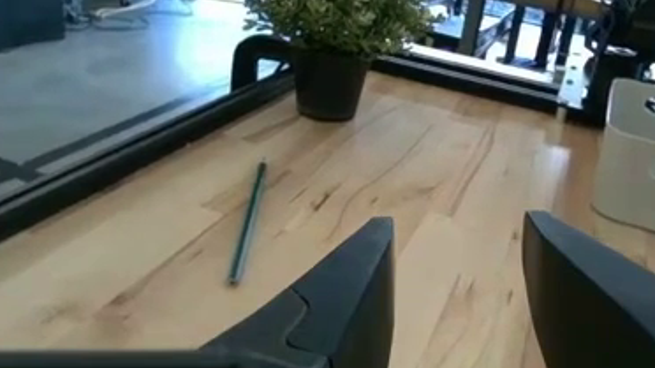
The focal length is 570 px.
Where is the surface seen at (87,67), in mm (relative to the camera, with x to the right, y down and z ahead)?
(-1362, -675, 3426)

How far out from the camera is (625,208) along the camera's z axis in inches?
18.38

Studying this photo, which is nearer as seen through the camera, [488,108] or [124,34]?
[488,108]

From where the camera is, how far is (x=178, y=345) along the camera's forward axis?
1.064 ft

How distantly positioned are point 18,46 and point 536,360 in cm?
391.4

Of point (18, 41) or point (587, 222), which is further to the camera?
point (18, 41)

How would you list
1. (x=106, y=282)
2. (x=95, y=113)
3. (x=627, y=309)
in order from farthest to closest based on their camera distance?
(x=95, y=113)
(x=106, y=282)
(x=627, y=309)

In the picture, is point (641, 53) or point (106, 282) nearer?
point (106, 282)

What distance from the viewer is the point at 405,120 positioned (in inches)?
25.30

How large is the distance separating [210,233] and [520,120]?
42.3 cm

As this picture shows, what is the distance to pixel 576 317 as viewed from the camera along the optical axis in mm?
78

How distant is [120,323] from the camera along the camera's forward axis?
0.337m

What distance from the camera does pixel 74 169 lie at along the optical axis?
1.462 ft

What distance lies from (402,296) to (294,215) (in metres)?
0.114

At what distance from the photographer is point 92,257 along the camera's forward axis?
384 millimetres

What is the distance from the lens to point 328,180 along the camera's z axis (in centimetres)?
50.3

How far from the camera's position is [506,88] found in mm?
729

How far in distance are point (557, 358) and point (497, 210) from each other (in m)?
0.407

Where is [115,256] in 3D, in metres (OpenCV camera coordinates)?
(-0.133, 0.045, 0.388)

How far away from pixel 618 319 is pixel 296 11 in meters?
0.496

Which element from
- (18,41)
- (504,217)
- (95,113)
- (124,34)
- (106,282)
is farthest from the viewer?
(124,34)

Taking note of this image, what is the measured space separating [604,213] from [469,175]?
0.415 ft

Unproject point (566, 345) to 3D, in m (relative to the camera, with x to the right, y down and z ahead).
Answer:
(0.035, 0.024, 0.082)
